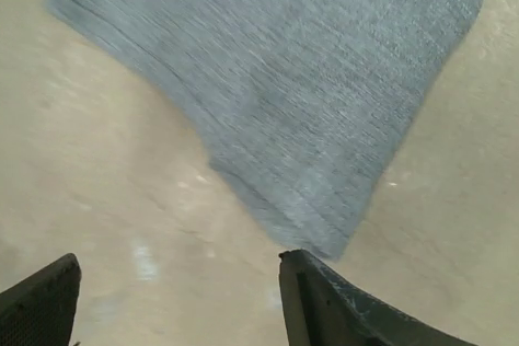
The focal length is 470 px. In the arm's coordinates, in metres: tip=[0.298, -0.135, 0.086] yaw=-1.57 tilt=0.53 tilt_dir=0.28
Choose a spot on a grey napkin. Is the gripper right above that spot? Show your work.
Grey napkin: at (290, 18)
Going straight down, the gripper lands at: (218, 188)
Offset right in the image ≈ 0.028 m
Offset up in the image ≈ 0.074 m
Image right, in the arm's axes = (cos(yaw), sin(yaw)) = (cos(-1.57), sin(-1.57)) = (0.001, -1.000)
Image up, in the arm's axes = (-sin(yaw), cos(yaw)) = (1.000, 0.001)
Move = offset right × image right + offset up × image up = 0.028 × (0.001, -1.000) + 0.074 × (1.000, 0.001) = (0.074, -0.028) m
Target = tip + move = (0.298, -0.135) + (0.074, -0.028) = (0.372, -0.163) m
Distance to move = √(0.074² + (-0.028)²) = 0.079 m
Lined up (within 0.02 m)? 0.079 ≥ 0.02, so no
